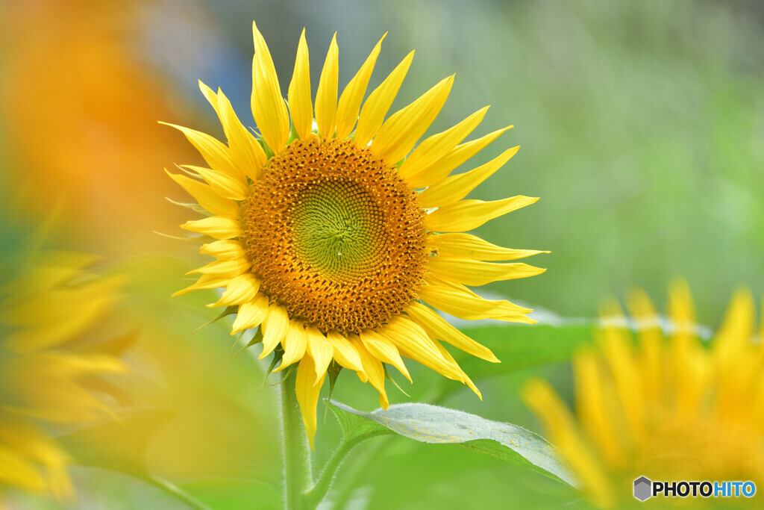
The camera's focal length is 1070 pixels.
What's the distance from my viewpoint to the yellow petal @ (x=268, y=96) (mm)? 545 millimetres
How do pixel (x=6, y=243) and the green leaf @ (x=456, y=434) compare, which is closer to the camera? The green leaf @ (x=456, y=434)
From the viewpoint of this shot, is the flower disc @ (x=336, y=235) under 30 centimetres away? No
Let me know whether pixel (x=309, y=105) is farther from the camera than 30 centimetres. Yes
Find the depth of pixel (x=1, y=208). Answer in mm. 773 millimetres
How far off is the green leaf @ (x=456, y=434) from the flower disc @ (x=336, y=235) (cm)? 13.6 centimetres
